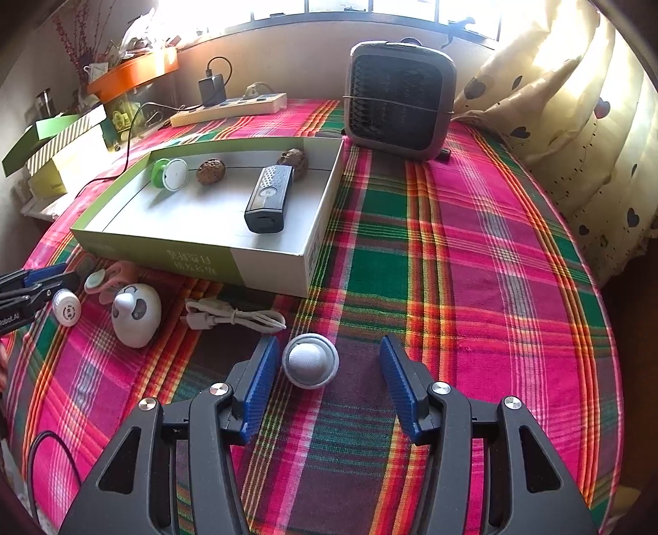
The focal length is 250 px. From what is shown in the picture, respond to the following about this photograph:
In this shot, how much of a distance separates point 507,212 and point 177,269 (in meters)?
0.29

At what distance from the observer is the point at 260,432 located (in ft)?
0.33

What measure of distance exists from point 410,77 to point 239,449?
0.31 m

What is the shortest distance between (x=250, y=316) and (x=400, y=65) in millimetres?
256

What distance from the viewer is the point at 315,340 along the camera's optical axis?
0.353 feet

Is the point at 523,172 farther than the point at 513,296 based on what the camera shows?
Yes

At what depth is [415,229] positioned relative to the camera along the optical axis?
0.18m

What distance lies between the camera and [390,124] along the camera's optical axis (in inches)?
8.89

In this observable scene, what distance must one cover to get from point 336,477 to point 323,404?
1.45 inches

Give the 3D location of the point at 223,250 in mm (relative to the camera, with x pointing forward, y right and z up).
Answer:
(121, -53, 13)

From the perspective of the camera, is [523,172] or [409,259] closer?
[409,259]

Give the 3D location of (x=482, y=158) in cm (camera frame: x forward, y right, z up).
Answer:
(28.6, 22.5, 17.0)

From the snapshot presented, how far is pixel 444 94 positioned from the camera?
0.588 ft

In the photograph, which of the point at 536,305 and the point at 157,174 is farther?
the point at 157,174

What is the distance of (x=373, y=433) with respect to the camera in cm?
10.0

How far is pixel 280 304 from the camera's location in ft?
0.47

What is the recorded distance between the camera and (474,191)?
223mm

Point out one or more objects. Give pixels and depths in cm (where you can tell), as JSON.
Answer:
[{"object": "green-white spool", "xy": [171, 173], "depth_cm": 20.6}, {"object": "dark fan heater", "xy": [397, 94], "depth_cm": 19.9}, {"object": "round white-and-grey knob", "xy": [311, 362], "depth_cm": 10.2}, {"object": "green box", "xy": [185, 255], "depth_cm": 13.2}, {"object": "white panda egg", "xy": [136, 315], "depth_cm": 11.7}, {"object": "white cap", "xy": [66, 306]}]
